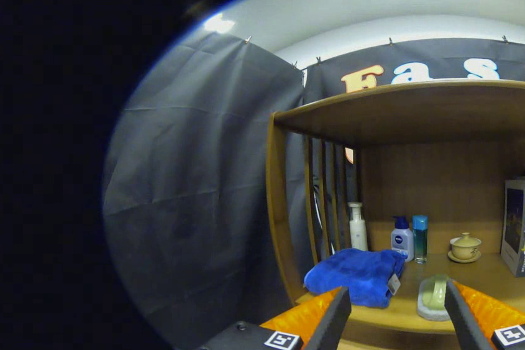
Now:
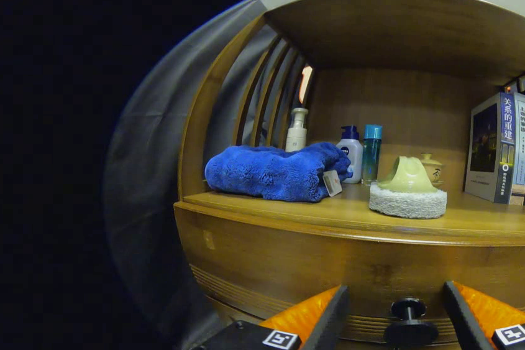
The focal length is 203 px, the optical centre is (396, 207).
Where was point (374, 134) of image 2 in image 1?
[421, 226]
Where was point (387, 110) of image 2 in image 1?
[429, 185]
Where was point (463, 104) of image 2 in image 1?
[496, 170]
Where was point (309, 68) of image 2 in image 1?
[350, 151]
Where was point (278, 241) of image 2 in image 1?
[369, 336]
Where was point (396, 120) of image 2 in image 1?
[439, 198]
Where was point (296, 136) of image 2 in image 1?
[357, 228]
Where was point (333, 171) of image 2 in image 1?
[394, 275]
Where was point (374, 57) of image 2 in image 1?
[407, 137]
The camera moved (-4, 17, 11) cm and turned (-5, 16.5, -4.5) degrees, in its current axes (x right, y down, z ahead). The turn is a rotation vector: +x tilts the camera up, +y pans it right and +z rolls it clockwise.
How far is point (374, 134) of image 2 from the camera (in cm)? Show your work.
Match in image 1: (421, 226)
Lens distortion: too large to triangulate
Depth: about 38.5 cm
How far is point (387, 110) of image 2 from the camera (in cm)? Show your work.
Match in image 1: (429, 185)
Lens distortion: too large to triangulate
Depth: about 46.0 cm
